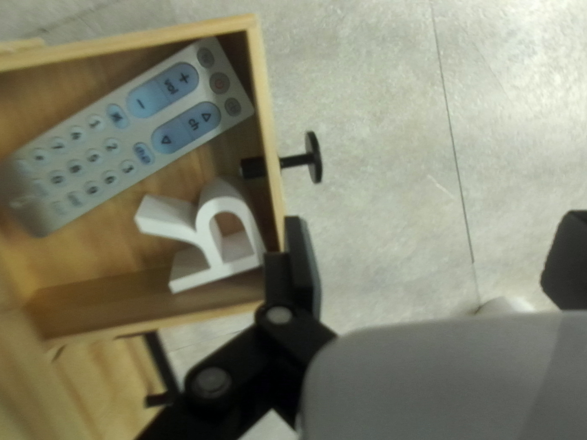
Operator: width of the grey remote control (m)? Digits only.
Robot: 0.047
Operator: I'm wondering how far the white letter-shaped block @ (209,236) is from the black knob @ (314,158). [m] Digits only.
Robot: 0.075
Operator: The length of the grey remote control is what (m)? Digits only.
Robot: 0.151
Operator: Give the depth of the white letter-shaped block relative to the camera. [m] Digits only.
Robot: 0.250
